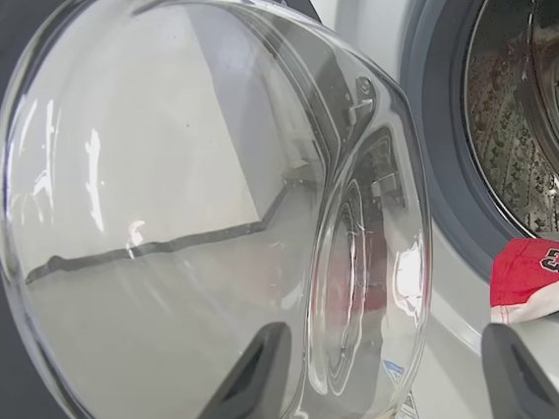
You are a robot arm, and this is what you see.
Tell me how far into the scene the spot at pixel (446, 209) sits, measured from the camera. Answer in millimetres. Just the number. 431
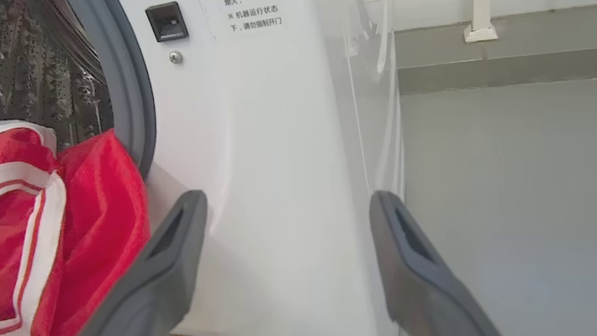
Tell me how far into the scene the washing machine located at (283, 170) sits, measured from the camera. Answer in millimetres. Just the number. 256
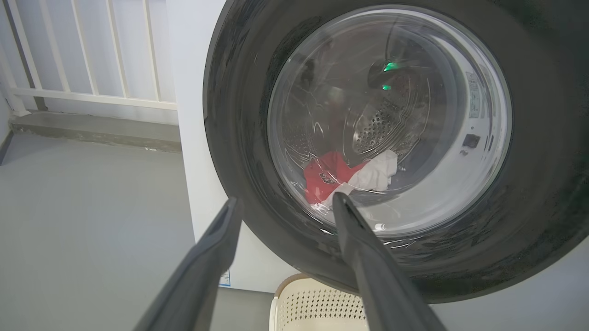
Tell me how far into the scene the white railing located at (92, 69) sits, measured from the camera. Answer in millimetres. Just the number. 973
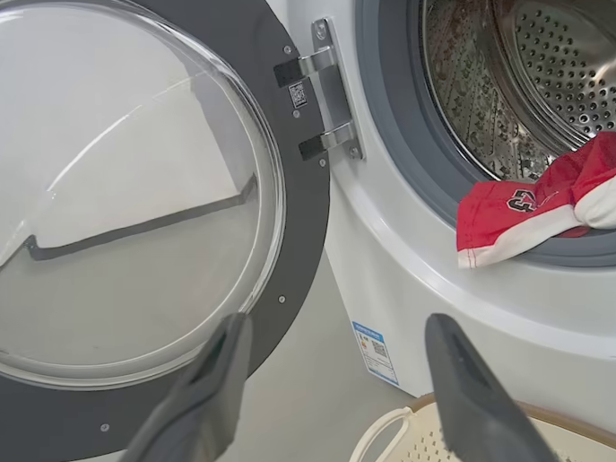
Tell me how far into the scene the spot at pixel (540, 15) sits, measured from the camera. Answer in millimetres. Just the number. 539
